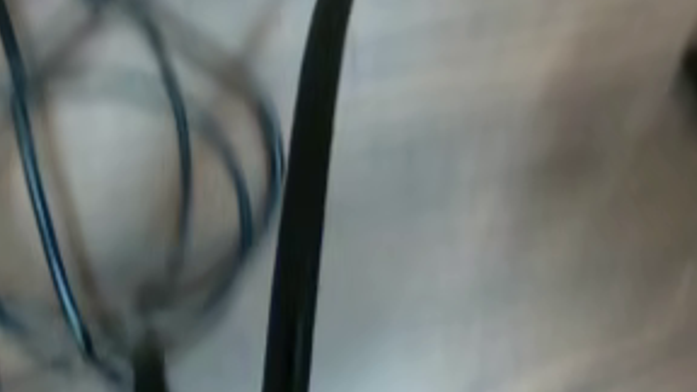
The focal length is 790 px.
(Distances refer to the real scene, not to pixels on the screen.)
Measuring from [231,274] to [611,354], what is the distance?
0.517 feet

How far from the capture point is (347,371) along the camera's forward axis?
311 mm

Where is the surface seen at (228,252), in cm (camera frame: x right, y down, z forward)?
(-4.6, 2.2, 29.7)

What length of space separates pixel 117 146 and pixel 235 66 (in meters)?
0.053

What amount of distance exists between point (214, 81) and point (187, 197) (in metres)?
0.044

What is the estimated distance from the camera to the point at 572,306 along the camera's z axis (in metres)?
0.321

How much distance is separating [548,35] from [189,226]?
15.3 centimetres

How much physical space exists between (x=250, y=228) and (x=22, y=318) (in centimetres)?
9.3

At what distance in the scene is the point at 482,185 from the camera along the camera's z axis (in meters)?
0.308

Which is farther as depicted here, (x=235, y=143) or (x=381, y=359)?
(x=381, y=359)

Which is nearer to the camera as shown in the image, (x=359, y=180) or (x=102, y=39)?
(x=102, y=39)

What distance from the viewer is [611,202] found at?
31.7 centimetres

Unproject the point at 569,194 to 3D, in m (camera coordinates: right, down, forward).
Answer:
(0.085, 0.000, 0.314)

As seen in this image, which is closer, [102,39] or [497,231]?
[102,39]

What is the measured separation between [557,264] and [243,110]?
0.138m

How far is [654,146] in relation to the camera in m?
0.317

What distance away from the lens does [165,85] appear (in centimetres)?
28.5

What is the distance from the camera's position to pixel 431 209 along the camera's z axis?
0.307 metres

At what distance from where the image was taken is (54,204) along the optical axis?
0.284m

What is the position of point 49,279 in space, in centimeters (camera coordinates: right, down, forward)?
(-11.3, 3.1, 28.8)

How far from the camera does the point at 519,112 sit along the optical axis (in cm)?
30.6
